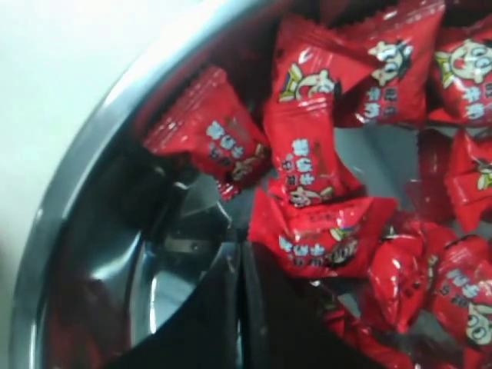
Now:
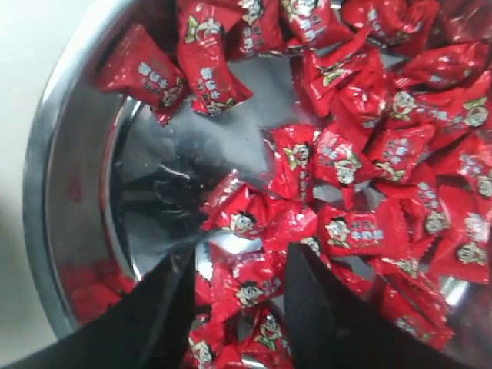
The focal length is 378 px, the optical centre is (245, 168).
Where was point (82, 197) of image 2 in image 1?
[101, 290]
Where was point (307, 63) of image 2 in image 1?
[456, 149]
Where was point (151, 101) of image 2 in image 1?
[216, 172]
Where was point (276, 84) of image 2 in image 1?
[397, 167]
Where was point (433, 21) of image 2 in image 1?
out of view
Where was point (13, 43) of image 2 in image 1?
[60, 68]
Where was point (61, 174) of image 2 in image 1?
[73, 264]
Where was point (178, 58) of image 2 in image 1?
[265, 120]
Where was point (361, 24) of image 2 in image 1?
out of view
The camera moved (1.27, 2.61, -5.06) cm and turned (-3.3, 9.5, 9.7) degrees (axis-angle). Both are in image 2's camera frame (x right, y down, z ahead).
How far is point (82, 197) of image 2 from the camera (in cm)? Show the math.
Same point in image 1: (101, 290)
Lens distortion: small
Corrected for the turn = (101, 290) rotated by (3.3, -9.5, -9.7) degrees = (51, 304)
Parallax in y = 304 - 197 = 107 px
Pixels from centre = 304 - 168 = 136 px
Depth = (focal length · move down - pixels from centre · move ahead) / parallax = (378 · 2.61 - 136 · (-5.06)) / 107 = (986.58 - (-688.16)) / 107 = 1674.74 / 107 = 15.7 cm
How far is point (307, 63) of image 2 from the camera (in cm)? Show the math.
Same point in image 1: (456, 149)
Lens distortion: small
Corrected for the turn = (456, 149) rotated by (3.3, -9.5, -9.7) degrees = (374, 101)
Parallax in x = 374 - 307 = 67 px
Pixels from centre = 374 - 245 = 129 px
Depth = (focal length · move right - pixels from centre · move ahead) / parallax = (378 · 1.27 - 129 · (-5.06)) / 67 = (480.06 - (-652.74)) / 67 = 1132.8 / 67 = 16.9 cm
